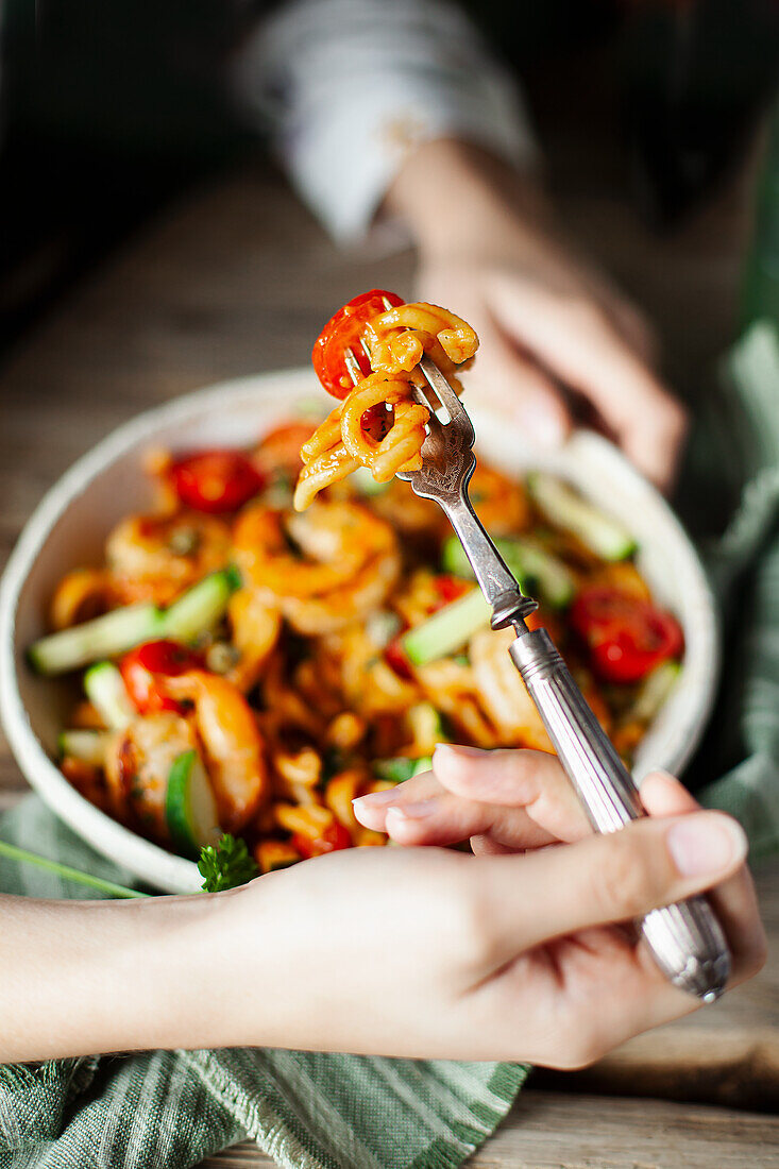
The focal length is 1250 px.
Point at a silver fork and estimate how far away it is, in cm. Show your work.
Location: (557, 690)
Endpoints: (351, 353), (711, 998)
Apparent size = sqrt((711 - 351)^2 + (998 - 353)^2) = 739 px
Real size ≈ 16.1 cm
Depth = focal length * real size / apparent size = 1250 * 16.1 / 739 = 27.2 cm
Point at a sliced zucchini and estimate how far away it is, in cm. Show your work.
Location: (137, 626)
Endpoints: (32, 663), (240, 583)
Apparent size = sqrt((240 - 32)^2 + (663 - 583)^2) = 223 px
Real size ≈ 7.5 cm
Depth = focal length * real size / apparent size = 1250 * 7.5 / 223 = 42.0 cm
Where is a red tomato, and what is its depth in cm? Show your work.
Location: (346, 339)
Endpoints: (323, 385), (374, 289)
Apparent size = sqrt((374 - 323)^2 + (385 - 289)^2) = 109 px
Real size ≈ 2.7 cm
Depth = focal length * real size / apparent size = 1250 * 2.7 / 109 = 31.0 cm
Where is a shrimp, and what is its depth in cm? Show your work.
Location: (227, 745)
Endpoints: (201, 670), (251, 818)
Apparent size = sqrt((251 - 201)^2 + (818 - 670)^2) = 156 px
Real size ≈ 4.6 cm
Depth = focal length * real size / apparent size = 1250 * 4.6 / 156 = 36.9 cm
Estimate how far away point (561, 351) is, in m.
0.482
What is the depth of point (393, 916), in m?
0.271
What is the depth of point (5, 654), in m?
0.397
